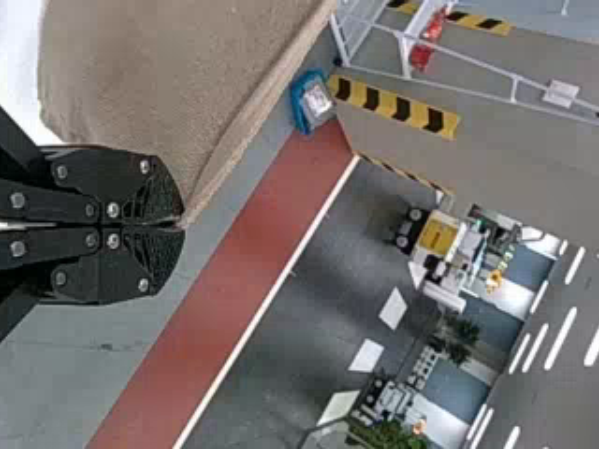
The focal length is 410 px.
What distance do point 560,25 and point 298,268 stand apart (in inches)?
88.19

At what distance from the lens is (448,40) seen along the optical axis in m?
2.184

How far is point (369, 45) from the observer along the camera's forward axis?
2310mm

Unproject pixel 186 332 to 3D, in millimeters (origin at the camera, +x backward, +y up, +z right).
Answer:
(-2322, -607, -635)

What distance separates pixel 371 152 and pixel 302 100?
0.848 meters

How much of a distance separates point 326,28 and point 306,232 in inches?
54.56

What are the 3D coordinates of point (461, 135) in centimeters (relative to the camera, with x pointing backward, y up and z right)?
(-198.8, 44.5, 81.1)

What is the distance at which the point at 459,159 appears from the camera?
2.210 meters

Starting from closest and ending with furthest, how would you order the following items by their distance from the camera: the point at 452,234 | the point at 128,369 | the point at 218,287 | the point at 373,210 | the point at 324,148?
the point at 128,369 < the point at 218,287 < the point at 324,148 < the point at 373,210 < the point at 452,234

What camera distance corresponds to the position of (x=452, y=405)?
1198.5 centimetres

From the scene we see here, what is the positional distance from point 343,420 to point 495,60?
22.262 ft

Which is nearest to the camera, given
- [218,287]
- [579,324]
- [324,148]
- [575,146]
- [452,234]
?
[575,146]

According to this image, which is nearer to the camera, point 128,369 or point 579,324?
point 128,369

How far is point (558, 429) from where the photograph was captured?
15.953ft

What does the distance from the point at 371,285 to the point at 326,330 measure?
1017 millimetres

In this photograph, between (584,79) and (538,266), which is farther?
(538,266)

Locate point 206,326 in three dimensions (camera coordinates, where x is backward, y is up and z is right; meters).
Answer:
(-2.478, -0.615, -0.555)

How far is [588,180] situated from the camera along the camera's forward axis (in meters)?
1.728

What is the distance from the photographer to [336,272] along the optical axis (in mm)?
3880

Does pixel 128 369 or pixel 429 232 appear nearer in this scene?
pixel 128 369

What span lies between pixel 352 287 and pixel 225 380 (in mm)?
1946

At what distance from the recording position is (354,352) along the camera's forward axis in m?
5.912

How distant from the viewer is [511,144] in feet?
6.093
